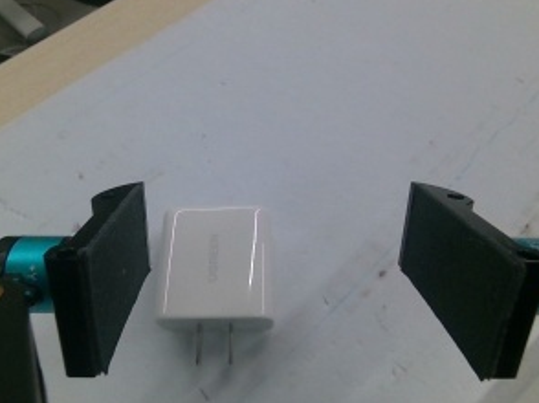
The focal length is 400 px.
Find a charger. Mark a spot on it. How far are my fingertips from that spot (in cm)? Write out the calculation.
Where the fingertips would meet: at (274, 231), depth ≈ 11.4 cm
Charger: at (215, 264), depth ≈ 16.3 cm
Ahead = object depth − fingertip depth = 16.3 − 11.4 = 4.9 cm
Right of the fingertips ≈ -2.0 cm
Down from the fingertips ≈ 1.7 cm
Distance = √(ahead² + right² + down²) = √(4.9² + (-2.0)² + 1.7²) = 5.6 cm
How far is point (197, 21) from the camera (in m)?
0.276
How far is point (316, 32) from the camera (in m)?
0.265
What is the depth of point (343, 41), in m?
0.260
